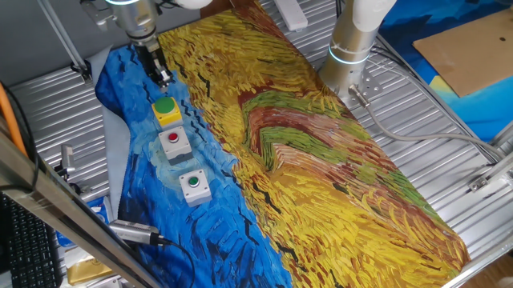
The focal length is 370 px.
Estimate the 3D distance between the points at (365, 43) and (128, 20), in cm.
63.1
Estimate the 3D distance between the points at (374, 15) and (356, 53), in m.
0.14
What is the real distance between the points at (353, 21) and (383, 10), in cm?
7.6
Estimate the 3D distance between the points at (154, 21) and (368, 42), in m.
0.58
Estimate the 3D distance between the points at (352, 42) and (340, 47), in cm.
4.5
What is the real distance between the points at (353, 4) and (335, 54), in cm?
20.0
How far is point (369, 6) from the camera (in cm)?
91.2
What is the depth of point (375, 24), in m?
0.98
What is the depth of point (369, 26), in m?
0.98
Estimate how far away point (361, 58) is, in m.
1.09
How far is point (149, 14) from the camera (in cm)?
79.1
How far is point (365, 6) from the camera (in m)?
0.91
